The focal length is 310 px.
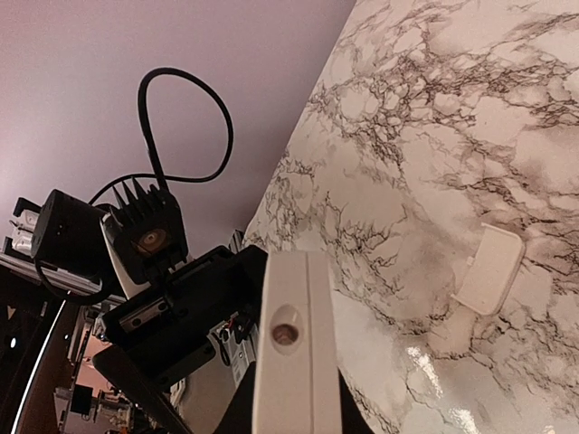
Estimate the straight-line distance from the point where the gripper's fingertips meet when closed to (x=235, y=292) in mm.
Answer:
113

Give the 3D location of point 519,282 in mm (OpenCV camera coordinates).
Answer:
(148, 42, 153)

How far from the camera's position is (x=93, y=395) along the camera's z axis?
8.603ft

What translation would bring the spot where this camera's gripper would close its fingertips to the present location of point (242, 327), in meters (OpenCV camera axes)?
(-0.069, 0.141, 0.411)

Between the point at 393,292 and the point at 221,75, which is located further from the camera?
the point at 221,75

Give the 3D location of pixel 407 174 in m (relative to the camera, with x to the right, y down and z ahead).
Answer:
(0.121, -0.039, 0.283)

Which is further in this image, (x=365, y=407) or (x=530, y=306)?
(x=365, y=407)

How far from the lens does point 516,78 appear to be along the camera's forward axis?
0.609ft

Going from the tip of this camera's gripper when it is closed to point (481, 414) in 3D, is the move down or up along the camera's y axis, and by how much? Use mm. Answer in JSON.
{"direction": "down", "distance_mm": 74}

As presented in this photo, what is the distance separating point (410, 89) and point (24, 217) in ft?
1.745

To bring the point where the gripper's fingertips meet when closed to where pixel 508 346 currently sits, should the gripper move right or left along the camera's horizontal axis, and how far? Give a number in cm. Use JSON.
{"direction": "right", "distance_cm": 13.6}

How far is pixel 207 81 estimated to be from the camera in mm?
609

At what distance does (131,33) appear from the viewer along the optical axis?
0.527 metres

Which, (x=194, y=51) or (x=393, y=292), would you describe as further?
(x=194, y=51)

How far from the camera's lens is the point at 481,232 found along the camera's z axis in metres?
0.192

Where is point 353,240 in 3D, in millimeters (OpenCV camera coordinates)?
(77, 28, 331)

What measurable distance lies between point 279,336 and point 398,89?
1.156 feet

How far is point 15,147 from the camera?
0.537m

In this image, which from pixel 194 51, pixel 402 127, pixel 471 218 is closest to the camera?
pixel 471 218

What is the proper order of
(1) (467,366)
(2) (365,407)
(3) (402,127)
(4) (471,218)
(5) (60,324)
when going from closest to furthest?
1. (1) (467,366)
2. (4) (471,218)
3. (2) (365,407)
4. (3) (402,127)
5. (5) (60,324)

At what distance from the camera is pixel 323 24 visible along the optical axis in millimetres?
611

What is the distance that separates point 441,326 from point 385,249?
9.9 centimetres

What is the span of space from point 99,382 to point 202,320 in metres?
4.028

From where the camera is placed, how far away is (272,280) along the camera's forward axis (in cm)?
7.1

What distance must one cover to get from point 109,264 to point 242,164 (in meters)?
0.503

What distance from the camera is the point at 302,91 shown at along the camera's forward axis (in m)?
0.659

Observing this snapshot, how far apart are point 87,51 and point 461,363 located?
30.73 inches
